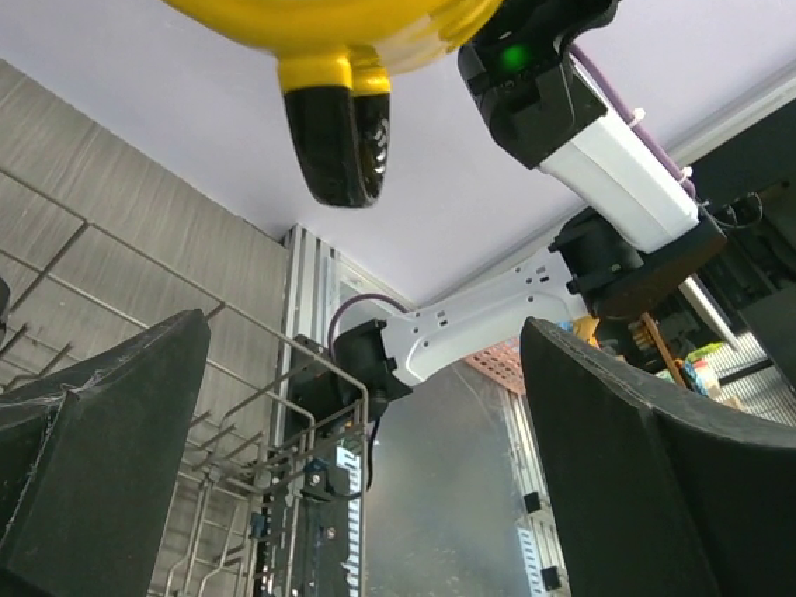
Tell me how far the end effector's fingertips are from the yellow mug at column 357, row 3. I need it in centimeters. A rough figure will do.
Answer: 9 centimetres
